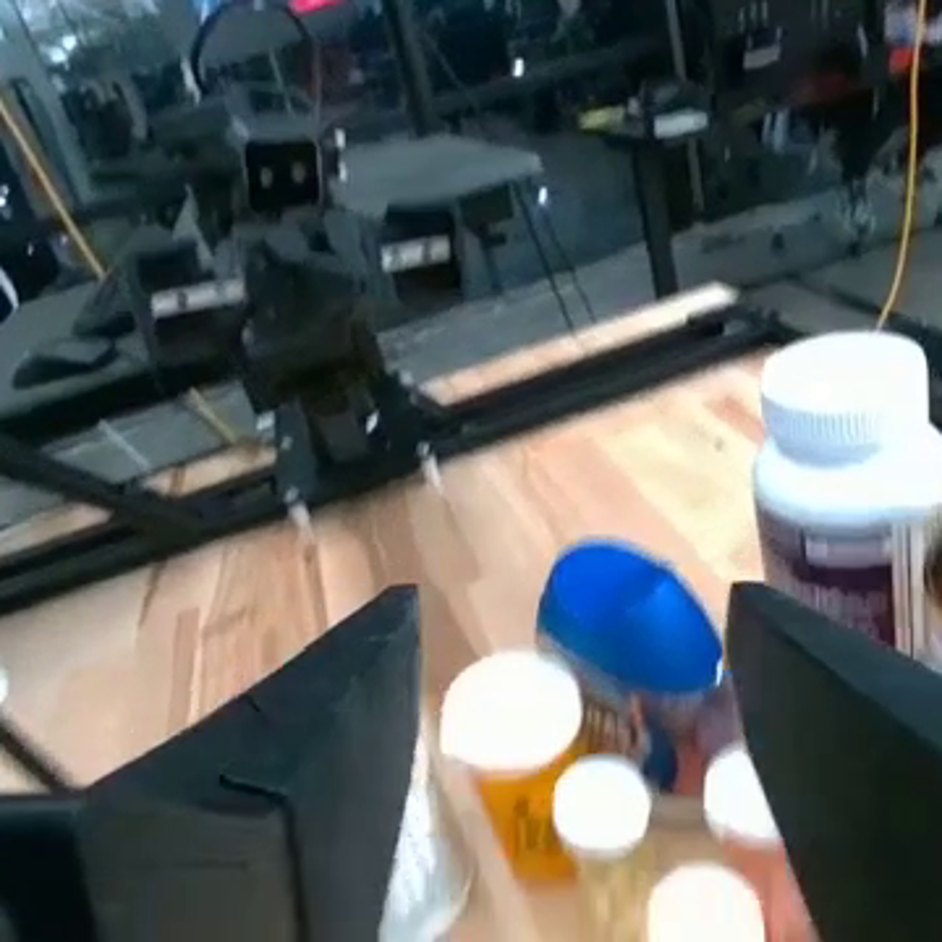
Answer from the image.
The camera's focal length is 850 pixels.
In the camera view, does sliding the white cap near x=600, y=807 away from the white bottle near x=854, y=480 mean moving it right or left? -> left
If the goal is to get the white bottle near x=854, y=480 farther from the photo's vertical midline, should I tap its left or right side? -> left
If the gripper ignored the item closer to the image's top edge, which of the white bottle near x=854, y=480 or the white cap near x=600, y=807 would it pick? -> the white cap
